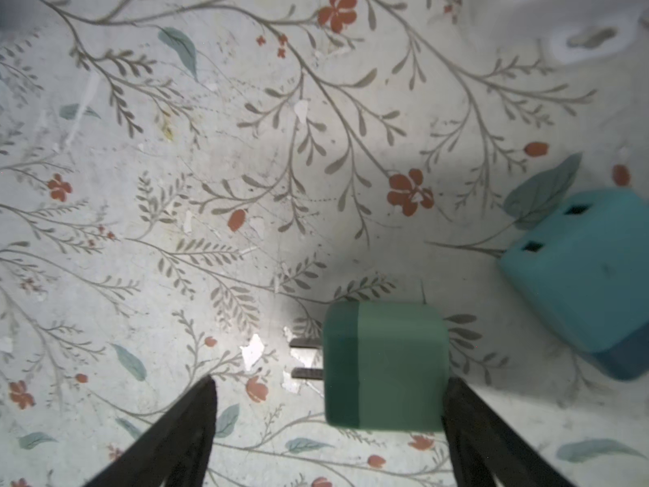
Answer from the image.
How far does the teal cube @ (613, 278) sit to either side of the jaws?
Right 87 mm.
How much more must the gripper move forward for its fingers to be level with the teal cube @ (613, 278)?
Approximately 6 mm.
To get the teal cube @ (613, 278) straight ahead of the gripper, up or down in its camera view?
Up.
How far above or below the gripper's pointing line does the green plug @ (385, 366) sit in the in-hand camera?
Up 5 mm.
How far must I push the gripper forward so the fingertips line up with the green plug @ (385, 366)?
Approximately 5 mm.
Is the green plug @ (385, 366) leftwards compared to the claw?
No.
